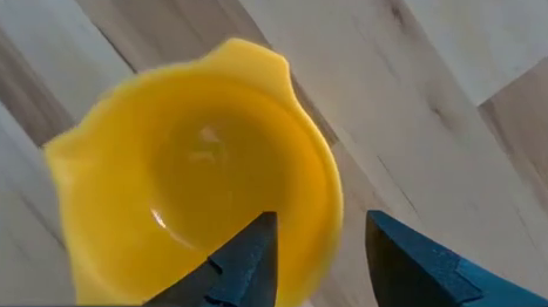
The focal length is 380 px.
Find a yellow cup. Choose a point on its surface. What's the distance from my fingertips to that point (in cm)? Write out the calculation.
Where the fingertips would meet: at (326, 226), depth ≈ 10.9 cm
Yellow cup: at (195, 152), depth ≈ 13.0 cm
Ahead = object depth - fingertip depth = 13.0 - 10.9 = 2.1 cm
Right of the fingertips ≈ -4.3 cm
Down from the fingertips ≈ -2.2 cm
Straight-line distance = √(ahead² + right² + down²) = √(2.1² + (-4.3)² + (-2.2)²) = 5.3 cm
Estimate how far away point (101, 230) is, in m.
0.108
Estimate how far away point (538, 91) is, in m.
0.130
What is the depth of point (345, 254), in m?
0.140
